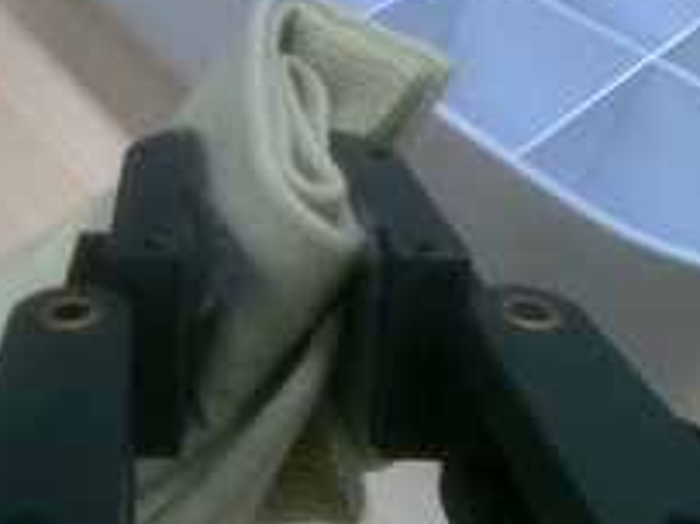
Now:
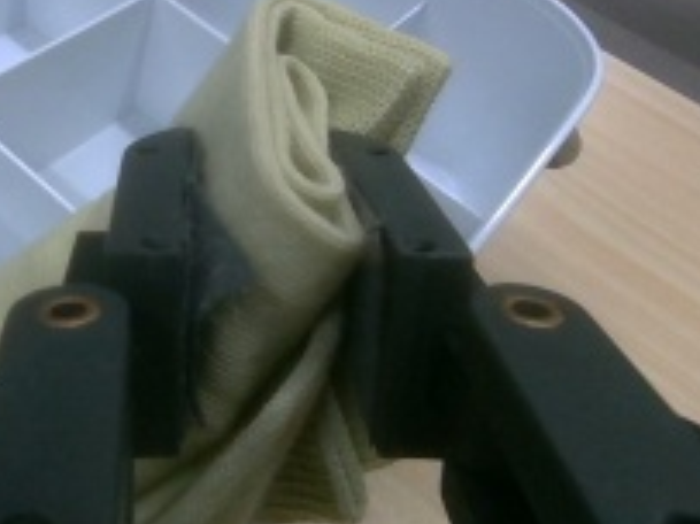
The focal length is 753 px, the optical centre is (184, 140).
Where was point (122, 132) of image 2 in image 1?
[564, 22]
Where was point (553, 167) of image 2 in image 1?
out of view
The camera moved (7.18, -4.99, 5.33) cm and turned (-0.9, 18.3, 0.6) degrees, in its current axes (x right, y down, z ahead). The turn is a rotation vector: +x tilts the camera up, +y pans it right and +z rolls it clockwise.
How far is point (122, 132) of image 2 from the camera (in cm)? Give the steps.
In image 1: (564, 22)
Lens distortion: small
Without the rotation = (564, 22) rotated by (0.9, -18.3, -0.6) degrees = (296, 19)
Parallax in x = 296 - 122 = 174 px
Pixels from centre = 296 - 184 = 112 px
Depth = (focal length × move right - pixels from centre × move ahead) / parallax = (753 × 7.18 - 112 × 5.33) / 174 = (5406.54 - 596.96) / 174 = 4809.58 / 174 = 27.6 cm
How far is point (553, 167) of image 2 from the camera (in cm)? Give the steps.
In image 1: out of view, so can't triangulate
Depth ≈ 30.2 cm
